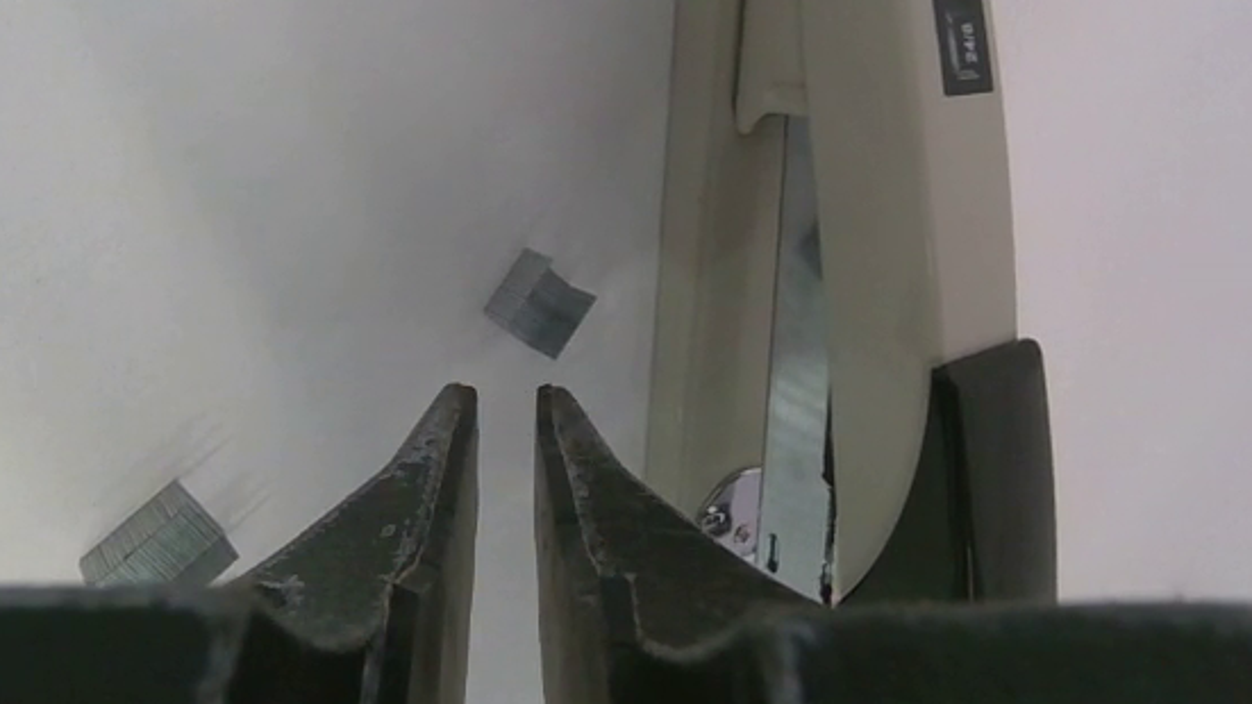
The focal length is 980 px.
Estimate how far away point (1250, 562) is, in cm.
41.3
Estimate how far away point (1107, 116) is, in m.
0.255
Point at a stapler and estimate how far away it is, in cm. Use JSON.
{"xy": [850, 391], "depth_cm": 15.2}
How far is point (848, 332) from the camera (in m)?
0.151
